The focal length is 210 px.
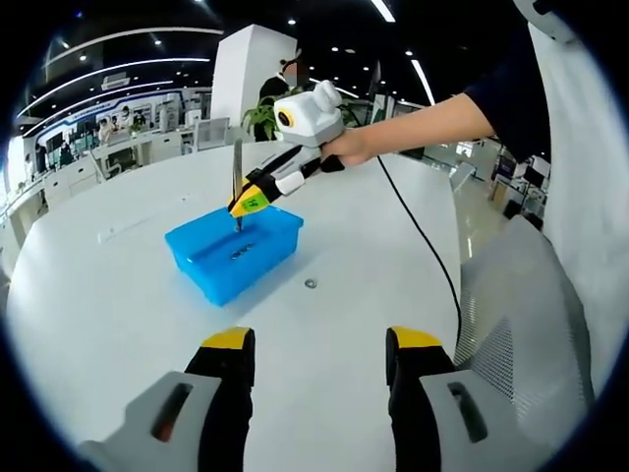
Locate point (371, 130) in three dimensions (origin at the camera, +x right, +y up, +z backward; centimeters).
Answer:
(7.2, 14.8, -25.4)

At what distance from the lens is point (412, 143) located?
0.817 ft

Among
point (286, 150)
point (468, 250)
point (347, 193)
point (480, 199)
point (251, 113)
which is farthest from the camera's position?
point (480, 199)

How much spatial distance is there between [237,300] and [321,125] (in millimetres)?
228

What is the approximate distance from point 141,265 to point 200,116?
3538 mm

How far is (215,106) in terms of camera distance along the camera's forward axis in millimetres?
2721

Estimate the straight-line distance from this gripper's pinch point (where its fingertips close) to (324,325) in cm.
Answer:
10.5

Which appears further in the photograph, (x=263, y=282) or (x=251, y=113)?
(x=251, y=113)

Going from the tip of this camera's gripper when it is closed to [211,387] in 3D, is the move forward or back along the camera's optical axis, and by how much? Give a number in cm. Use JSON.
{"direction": "back", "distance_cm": 6.5}

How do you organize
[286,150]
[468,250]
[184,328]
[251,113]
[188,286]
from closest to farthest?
[184,328] < [188,286] < [286,150] < [251,113] < [468,250]

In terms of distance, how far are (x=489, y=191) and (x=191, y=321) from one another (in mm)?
6262

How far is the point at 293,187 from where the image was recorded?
24.1cm

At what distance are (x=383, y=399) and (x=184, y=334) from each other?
209 mm

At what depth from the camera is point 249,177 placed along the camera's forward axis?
10.13 inches

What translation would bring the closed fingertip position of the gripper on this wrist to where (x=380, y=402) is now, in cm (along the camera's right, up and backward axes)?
(5.4, -9.4, -2.4)

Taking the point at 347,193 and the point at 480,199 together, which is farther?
the point at 480,199

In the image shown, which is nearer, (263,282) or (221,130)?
(263,282)

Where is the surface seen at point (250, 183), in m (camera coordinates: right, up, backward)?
(-0.089, 0.069, -0.252)

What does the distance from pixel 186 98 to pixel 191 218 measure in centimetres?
590.2

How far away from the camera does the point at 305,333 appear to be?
0.201m

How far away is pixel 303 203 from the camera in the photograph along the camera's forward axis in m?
0.472

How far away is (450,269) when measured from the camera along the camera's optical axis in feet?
1.066

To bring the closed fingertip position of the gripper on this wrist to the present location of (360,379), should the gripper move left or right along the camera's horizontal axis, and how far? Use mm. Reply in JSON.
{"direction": "right", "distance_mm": 36}

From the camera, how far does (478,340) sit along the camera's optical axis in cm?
19.3

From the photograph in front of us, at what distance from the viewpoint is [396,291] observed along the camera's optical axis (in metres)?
0.269

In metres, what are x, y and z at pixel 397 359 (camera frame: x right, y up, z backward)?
(0.035, -0.053, -0.075)

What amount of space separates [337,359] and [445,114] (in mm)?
329
